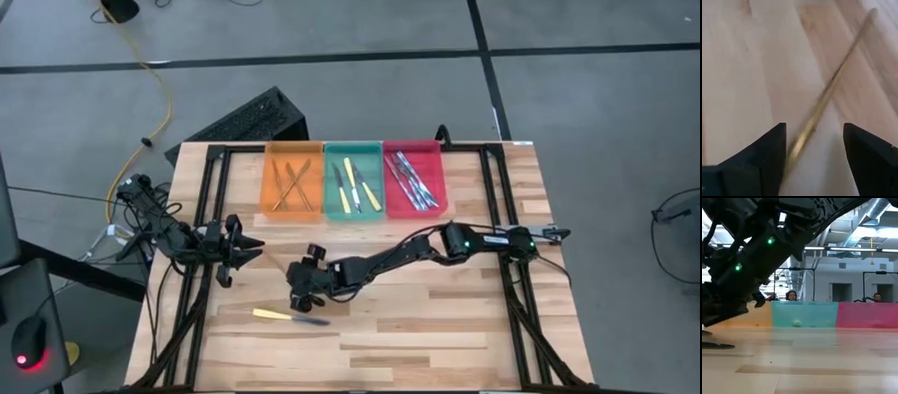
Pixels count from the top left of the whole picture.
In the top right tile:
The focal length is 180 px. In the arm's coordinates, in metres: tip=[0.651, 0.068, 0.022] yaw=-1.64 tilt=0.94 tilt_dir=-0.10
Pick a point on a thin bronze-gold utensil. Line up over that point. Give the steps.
Thin bronze-gold utensil: pixel (836, 82)
Going straight down, the gripper lands at: (814, 137)
Offset right in the image: about 0.020 m
Offset up in the image: about 0.045 m
Image right, in the arm's axes = (cos(yaw), sin(yaw)) = (cos(-1.64), sin(-1.64)) = (-0.069, -0.998)
Image up, in the arm's axes = (-sin(yaw), cos(yaw)) = (0.998, -0.069)
Move = offset right * image right + offset up * image up = 0.020 * (-0.069, -0.998) + 0.045 * (0.998, -0.069) = (0.044, -0.023) m
Target = tip + move = (0.651, 0.068) + (0.044, -0.023) = (0.695, 0.045) m
Length of the move = sqrt(0.044^2 + (-0.023)^2) = 0.050 m
Lined up before the move (within 0.02 m)? 0.050 >= 0.02, so no
